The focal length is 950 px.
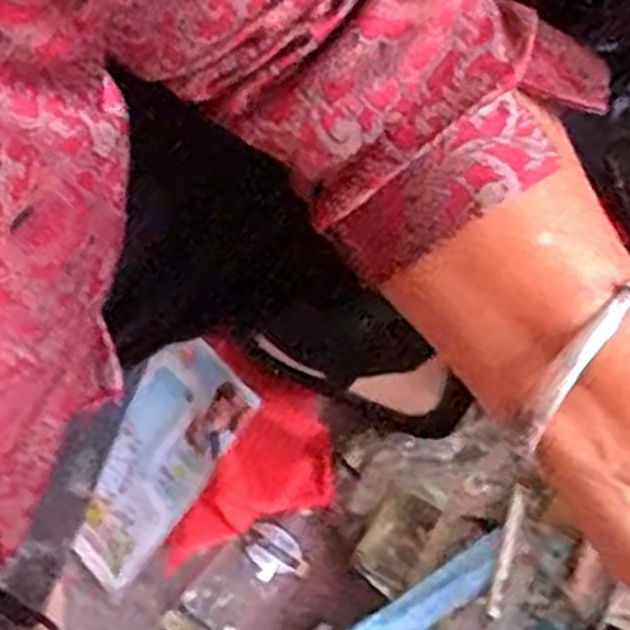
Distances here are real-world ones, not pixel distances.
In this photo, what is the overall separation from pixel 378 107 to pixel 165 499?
48.4 centimetres

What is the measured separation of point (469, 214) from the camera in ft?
0.854

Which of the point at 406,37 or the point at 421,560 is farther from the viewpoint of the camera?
the point at 421,560

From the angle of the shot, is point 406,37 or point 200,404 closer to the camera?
point 406,37

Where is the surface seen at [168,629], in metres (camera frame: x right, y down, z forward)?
(-0.104, 0.224, 0.703)

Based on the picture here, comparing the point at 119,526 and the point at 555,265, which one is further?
the point at 119,526

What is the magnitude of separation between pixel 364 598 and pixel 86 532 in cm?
20.7

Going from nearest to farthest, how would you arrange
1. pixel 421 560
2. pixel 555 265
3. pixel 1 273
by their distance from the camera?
pixel 1 273
pixel 555 265
pixel 421 560

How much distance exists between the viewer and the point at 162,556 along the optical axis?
69.1 cm

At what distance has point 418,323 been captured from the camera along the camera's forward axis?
290 millimetres

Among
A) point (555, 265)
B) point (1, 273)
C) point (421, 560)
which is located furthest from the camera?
point (421, 560)

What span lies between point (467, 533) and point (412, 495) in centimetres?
4.7

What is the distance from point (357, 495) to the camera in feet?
2.249

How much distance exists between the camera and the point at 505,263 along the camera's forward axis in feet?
0.853

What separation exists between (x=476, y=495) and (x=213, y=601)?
20.4cm

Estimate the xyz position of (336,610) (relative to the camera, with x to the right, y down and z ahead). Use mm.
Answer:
(16, 210, 694)

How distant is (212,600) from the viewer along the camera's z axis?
70.1cm

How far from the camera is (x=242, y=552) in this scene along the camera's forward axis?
70.7cm

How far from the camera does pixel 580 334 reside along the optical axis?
0.829 ft

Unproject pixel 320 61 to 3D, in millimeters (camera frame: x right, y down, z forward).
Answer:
(2, -72, 266)

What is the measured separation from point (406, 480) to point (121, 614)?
0.748 ft

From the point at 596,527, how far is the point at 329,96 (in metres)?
0.139

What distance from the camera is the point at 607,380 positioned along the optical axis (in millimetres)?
253
